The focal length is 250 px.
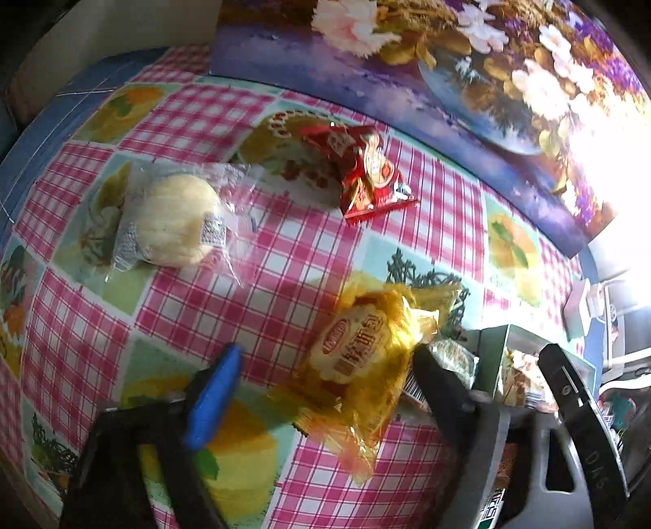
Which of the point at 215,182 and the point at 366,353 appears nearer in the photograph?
the point at 366,353

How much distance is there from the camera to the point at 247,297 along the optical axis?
0.148 meters

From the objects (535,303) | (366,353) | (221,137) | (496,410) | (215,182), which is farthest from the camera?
(535,303)

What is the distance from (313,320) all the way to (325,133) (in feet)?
0.416

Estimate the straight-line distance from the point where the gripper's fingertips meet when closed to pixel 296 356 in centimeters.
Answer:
2.5

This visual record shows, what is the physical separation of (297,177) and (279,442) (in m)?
0.185

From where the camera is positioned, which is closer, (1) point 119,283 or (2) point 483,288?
(1) point 119,283

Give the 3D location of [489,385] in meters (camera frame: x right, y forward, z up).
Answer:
(0.120, 0.140, -0.077)

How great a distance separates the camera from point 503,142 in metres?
0.191

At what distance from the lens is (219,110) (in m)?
0.188

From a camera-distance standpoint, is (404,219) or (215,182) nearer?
(215,182)

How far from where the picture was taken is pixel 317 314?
0.154m

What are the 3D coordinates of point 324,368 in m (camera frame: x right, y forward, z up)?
(0.000, 0.101, -0.038)

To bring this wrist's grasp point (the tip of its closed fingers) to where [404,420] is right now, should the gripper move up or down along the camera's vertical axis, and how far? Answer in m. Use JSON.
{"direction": "down", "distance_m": 0.062}

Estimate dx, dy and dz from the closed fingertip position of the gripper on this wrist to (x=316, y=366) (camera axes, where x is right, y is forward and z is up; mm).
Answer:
(-3, -28, -2)

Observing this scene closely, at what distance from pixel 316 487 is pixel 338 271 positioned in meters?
0.148

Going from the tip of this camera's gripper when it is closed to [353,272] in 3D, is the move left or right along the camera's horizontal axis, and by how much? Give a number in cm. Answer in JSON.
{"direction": "right", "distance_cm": 2.0}

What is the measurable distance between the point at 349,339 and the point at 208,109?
24.7cm

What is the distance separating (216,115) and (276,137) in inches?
2.76

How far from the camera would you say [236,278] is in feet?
0.490

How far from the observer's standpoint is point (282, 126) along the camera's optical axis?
7.66 inches

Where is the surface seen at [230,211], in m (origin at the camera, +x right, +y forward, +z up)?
(-0.053, 0.129, 0.038)

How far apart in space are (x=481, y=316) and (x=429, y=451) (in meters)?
0.120

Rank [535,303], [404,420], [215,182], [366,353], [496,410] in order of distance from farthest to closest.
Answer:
[535,303] → [404,420] → [215,182] → [366,353] → [496,410]

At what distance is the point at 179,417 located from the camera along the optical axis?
0.060m

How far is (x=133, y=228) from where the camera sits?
0.345 feet

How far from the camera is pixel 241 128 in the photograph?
0.186m
